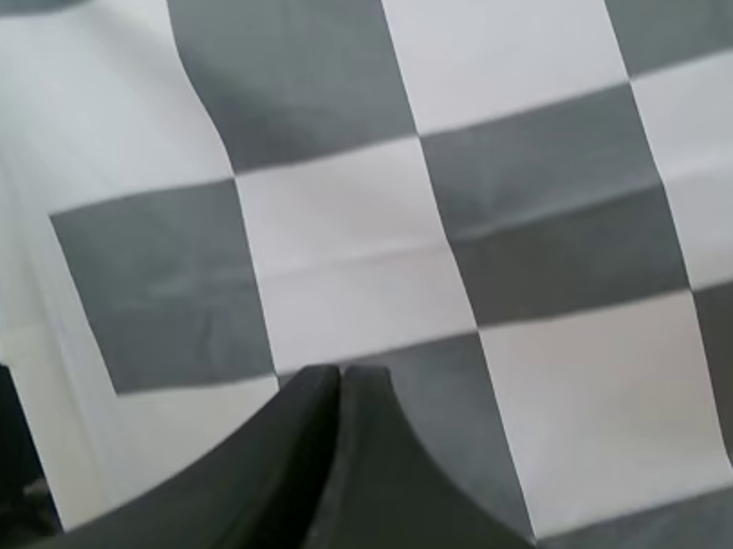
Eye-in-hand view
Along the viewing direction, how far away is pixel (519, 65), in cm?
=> Pixel (519, 65) sits about 49.7 centimetres away.
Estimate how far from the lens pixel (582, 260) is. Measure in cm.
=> Somewhere near 49.8 centimetres.
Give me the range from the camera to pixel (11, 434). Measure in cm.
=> It's about 286.1 centimetres away.
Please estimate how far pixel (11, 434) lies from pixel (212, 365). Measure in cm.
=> The distance is about 267.5 centimetres.
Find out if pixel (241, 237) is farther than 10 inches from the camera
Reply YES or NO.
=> YES
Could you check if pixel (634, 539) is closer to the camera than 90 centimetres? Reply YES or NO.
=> YES
